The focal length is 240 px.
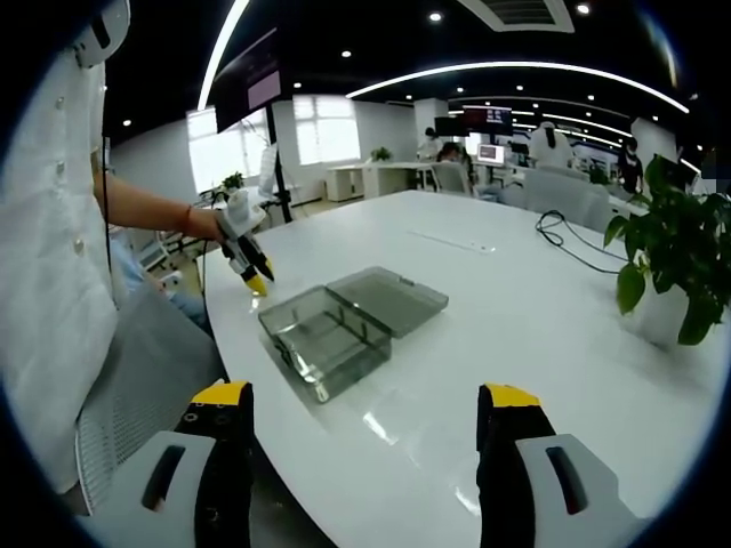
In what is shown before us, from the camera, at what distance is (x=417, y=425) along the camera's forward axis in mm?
207

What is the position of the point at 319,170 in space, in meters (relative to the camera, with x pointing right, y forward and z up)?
(-1.052, 4.982, 2.451)

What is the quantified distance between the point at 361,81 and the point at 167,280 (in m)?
5.462

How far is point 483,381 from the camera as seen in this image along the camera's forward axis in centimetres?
23.9

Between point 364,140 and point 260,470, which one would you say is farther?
point 364,140

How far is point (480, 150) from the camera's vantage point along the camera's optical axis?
2.317 meters

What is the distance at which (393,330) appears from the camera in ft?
0.903

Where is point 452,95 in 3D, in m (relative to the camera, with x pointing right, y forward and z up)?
(2.142, 4.404, 4.555)

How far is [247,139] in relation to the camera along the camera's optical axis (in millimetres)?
3832

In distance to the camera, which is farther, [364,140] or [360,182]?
[364,140]

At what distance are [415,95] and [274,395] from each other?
6.719 m

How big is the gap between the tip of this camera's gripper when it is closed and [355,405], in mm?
134

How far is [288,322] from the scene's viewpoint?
35.3cm

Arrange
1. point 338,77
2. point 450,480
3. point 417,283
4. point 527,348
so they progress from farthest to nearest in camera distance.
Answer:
point 338,77 → point 417,283 → point 527,348 → point 450,480

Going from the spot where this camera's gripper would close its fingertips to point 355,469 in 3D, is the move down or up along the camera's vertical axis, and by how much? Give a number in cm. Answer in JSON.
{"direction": "down", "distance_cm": 11.1}

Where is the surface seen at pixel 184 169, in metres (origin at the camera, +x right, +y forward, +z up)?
(-3.474, 3.301, 2.109)

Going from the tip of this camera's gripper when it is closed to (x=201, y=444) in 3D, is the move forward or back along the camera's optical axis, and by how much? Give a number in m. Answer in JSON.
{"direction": "back", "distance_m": 0.069}

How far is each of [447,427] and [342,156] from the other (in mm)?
5884

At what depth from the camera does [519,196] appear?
6.414 ft

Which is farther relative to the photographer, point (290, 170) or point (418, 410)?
point (290, 170)

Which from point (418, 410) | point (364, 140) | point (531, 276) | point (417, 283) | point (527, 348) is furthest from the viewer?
point (364, 140)

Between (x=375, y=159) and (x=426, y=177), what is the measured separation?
44.81 inches

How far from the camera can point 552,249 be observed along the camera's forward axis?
52.2 centimetres

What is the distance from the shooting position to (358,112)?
16.308 ft

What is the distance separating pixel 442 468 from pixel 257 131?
528.3 centimetres

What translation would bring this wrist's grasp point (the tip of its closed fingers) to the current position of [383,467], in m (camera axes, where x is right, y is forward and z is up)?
(0.011, 0.045, -0.108)

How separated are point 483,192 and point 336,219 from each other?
179.9cm
